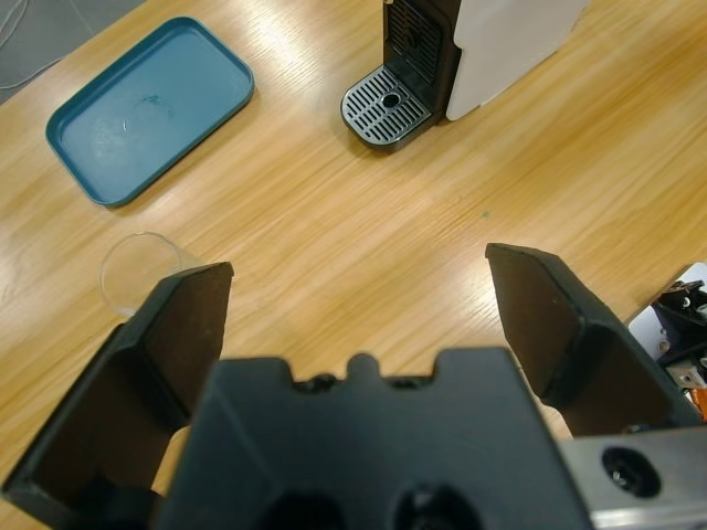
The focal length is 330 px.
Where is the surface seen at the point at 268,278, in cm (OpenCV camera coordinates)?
(-9.9, -0.8, 35.2)

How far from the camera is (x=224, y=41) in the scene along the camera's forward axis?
1.360 feet

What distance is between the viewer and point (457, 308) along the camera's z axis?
1.096ft

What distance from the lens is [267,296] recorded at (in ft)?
1.143

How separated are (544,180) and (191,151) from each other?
0.401 meters

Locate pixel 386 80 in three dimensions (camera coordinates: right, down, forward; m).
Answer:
(0.028, -0.226, 0.359)

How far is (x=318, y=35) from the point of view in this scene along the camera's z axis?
0.407 meters

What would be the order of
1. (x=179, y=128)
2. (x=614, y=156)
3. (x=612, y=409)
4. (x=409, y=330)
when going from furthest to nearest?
(x=179, y=128), (x=614, y=156), (x=409, y=330), (x=612, y=409)

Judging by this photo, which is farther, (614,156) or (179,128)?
(179,128)

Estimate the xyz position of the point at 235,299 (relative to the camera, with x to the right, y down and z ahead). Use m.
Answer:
(-0.133, 0.014, 0.350)

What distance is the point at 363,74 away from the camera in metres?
0.392

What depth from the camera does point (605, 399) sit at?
0.240ft

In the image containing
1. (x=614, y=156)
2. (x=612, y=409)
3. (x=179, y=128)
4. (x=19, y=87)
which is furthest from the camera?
(x=19, y=87)

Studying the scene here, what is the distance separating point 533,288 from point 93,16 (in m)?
2.147

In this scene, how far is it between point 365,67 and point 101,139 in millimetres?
333

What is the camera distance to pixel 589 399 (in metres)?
0.078

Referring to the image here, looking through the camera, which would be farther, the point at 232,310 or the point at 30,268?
the point at 30,268

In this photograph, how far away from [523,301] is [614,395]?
1.39 inches

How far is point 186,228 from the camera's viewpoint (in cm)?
36.9

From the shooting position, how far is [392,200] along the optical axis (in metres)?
0.360

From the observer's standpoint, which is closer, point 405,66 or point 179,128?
point 405,66

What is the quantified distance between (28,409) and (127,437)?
0.418 m

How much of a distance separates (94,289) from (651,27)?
0.729 m
